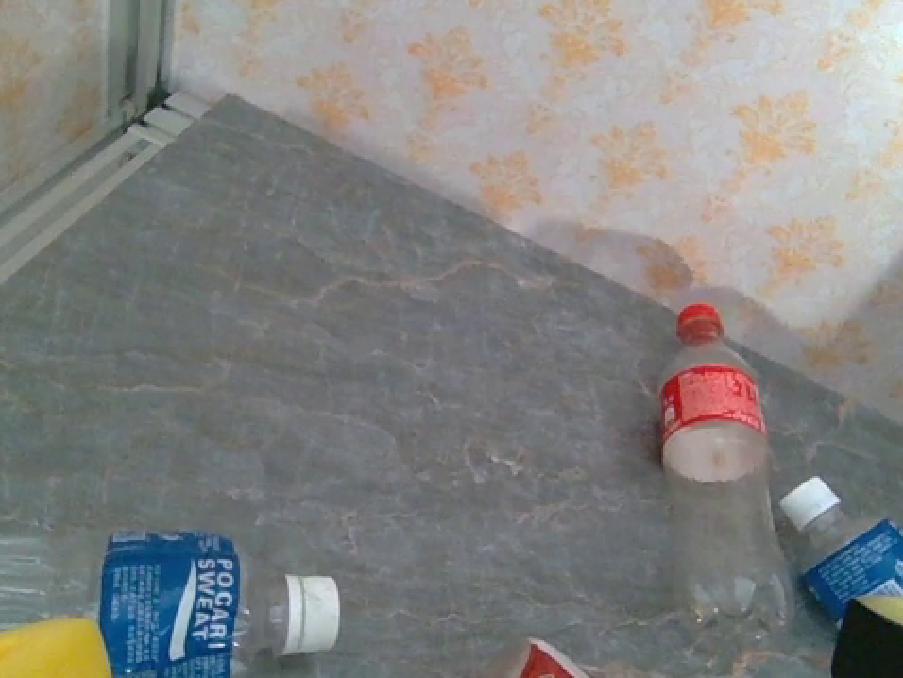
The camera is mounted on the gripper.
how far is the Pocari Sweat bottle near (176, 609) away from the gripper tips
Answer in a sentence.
The straight-line distance between the gripper tips and the Pocari Sweat bottle near (176, 609) is 204 mm.

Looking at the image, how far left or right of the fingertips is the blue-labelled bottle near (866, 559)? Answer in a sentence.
To be in line with the blue-labelled bottle near (866, 559), the fingertips should slide 222 mm right.

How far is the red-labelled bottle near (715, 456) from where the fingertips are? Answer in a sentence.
From the fingertips, the distance to the red-labelled bottle near (715, 456) comes to 384 mm.

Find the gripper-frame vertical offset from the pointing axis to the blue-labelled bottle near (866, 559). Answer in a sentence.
The up/down move of the end effector in its own frame that lines it up with the blue-labelled bottle near (866, 559) is 207 mm down.

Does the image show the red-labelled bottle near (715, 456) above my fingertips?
Yes.

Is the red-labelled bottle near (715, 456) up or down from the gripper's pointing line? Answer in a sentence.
In the end effector's frame, the vertical direction toward the red-labelled bottle near (715, 456) is down.

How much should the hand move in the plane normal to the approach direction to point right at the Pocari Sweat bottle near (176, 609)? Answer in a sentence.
In the gripper's own frame, pointing the fingers straight at the Pocari Sweat bottle near (176, 609) calls for a shift of 104 mm left and 121 mm down.

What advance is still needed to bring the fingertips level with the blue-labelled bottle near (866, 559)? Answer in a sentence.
The along-axis distance from the fingertips to the blue-labelled bottle near (866, 559) works out to 257 mm.

